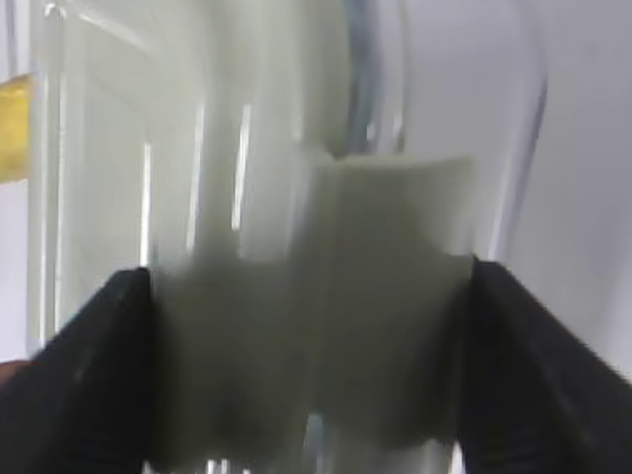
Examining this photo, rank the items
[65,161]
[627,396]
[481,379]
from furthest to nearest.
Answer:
[65,161] > [481,379] > [627,396]

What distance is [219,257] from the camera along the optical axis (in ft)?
0.332

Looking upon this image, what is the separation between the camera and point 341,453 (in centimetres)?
10.6

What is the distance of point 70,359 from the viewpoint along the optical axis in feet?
0.301

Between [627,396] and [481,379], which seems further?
[481,379]

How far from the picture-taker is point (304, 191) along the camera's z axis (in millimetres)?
93

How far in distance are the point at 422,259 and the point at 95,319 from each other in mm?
40

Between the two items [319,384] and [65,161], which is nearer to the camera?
[319,384]

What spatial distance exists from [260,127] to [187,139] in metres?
0.012

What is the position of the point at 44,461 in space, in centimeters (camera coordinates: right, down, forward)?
(-2.4, 1.9, 7.4)

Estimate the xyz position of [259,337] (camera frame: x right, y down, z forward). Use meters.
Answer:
(-0.007, 0.012, 0.101)

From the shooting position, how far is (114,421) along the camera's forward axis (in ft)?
0.321

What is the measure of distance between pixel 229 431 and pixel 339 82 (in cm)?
4.6

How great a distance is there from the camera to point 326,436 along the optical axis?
0.105m

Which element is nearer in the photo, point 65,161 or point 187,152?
point 187,152

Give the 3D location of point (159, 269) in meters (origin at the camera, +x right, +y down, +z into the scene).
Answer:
(-0.021, 0.004, 0.112)

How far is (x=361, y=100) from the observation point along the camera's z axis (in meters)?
0.094

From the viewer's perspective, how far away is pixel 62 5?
0.137 meters

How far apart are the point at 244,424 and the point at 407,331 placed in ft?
0.077

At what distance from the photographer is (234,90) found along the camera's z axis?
0.319 feet

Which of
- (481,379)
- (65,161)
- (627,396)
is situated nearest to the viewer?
(627,396)

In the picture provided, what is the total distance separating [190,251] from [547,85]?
0.098 metres
